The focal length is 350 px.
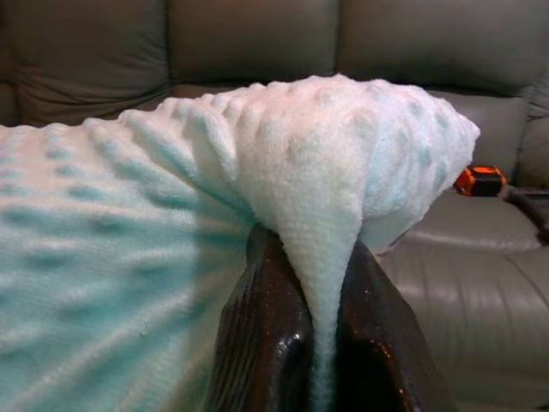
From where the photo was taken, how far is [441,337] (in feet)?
2.16

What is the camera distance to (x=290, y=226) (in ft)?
0.23

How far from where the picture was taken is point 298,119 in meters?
0.09

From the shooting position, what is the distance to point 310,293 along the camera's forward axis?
0.07 meters

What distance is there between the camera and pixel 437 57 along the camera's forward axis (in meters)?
0.95

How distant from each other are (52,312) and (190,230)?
0.04 m

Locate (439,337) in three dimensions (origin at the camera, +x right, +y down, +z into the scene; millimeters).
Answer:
(313, 254, 658)

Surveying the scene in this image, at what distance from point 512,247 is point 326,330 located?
0.91 m

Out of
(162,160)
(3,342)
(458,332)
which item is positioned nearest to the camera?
(3,342)

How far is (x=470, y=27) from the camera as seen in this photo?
0.91m

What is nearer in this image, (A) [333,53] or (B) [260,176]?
(B) [260,176]

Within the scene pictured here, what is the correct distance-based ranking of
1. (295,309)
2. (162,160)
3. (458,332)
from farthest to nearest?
(458,332), (162,160), (295,309)

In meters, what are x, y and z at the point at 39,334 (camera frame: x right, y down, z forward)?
(-0.059, 0.033, 0.086)

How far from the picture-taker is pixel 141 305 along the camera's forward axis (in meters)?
0.10

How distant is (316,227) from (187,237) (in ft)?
0.17

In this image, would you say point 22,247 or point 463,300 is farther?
point 463,300

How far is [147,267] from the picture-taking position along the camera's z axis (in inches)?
3.91

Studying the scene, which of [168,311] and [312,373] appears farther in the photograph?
[168,311]

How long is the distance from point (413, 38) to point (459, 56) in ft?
0.44

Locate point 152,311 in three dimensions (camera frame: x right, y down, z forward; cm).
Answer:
(-3.4, 2.9, 9.5)

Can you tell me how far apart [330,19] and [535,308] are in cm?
86.3

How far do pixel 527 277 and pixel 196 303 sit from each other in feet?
2.60

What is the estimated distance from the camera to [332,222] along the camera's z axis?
2.69 inches
